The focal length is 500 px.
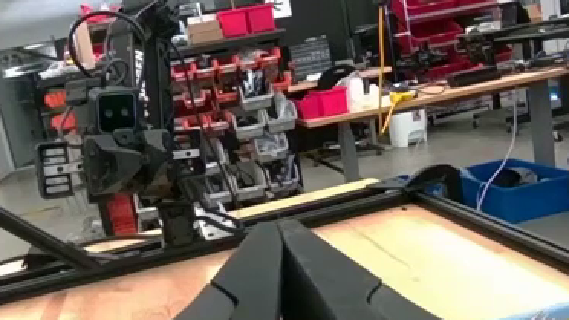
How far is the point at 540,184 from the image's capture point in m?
2.56

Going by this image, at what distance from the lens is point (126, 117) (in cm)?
50.0

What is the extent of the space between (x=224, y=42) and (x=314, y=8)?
187.9 cm

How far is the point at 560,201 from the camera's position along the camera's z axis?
260.8cm

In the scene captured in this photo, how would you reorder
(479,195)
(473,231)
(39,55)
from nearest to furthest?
(473,231), (479,195), (39,55)

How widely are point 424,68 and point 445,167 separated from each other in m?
2.60

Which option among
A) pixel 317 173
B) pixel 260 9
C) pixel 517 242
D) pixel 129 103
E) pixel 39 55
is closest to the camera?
pixel 129 103

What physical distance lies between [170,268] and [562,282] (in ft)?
1.50

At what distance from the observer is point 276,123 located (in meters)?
2.18

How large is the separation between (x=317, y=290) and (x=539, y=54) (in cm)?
347.7

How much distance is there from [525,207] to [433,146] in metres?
1.16

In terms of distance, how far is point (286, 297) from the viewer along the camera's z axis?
0.287ft

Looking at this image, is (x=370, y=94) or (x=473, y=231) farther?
(x=370, y=94)

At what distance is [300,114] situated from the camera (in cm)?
233.2

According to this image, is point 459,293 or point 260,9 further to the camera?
point 260,9

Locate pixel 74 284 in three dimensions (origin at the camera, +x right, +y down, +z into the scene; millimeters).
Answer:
(-292, 172, 660)

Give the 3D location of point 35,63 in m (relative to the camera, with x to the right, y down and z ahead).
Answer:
(-2.404, -0.934, 4.533)

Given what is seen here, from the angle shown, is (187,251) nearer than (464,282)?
No

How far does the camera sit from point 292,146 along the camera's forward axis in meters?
2.30

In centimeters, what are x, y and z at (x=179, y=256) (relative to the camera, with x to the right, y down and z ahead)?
(-15.1, 13.7, 69.7)

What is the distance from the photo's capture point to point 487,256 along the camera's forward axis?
58.2 centimetres

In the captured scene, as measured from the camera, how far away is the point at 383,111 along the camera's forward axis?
228.6 centimetres

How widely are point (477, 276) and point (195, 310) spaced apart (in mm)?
527
